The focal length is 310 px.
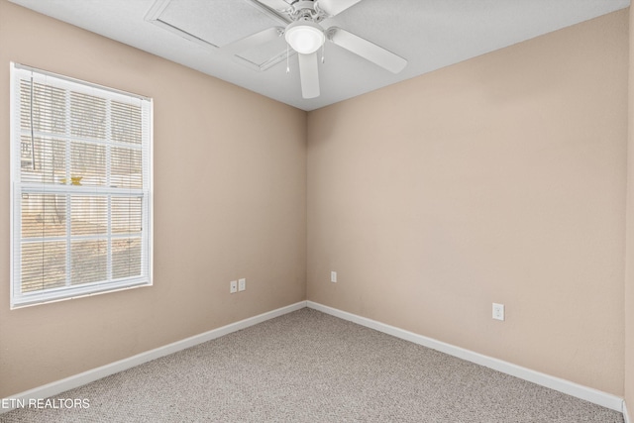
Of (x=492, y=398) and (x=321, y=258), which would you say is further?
(x=321, y=258)

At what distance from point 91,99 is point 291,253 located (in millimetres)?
2265

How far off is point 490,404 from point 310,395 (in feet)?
3.64

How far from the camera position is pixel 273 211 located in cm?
335

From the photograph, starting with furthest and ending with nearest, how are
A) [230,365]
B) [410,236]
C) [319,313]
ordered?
[319,313] > [410,236] > [230,365]

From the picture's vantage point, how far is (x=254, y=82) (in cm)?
290

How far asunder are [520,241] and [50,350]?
3195 mm

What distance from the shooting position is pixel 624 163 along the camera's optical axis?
5.99 ft

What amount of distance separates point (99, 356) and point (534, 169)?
3.26 m

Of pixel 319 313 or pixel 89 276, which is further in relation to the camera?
pixel 319 313

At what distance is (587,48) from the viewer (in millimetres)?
1945

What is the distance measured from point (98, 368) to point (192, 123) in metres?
1.95

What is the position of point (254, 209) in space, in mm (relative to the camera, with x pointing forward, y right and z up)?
(3162, -638, 20)

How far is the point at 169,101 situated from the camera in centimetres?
252

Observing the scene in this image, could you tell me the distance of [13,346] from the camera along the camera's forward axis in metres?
1.84

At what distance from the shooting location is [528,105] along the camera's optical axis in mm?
2156

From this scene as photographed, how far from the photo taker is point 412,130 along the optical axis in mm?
2779

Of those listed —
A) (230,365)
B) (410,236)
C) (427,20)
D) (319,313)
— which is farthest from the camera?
(319,313)

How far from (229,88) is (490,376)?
3177 mm

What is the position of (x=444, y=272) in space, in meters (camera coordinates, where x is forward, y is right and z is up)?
(2.58, 1.06, -0.51)

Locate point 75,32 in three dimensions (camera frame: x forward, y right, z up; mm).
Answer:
(2039, -1578, 1173)

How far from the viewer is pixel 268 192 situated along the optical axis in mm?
3295

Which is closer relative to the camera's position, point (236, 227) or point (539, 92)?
point (539, 92)
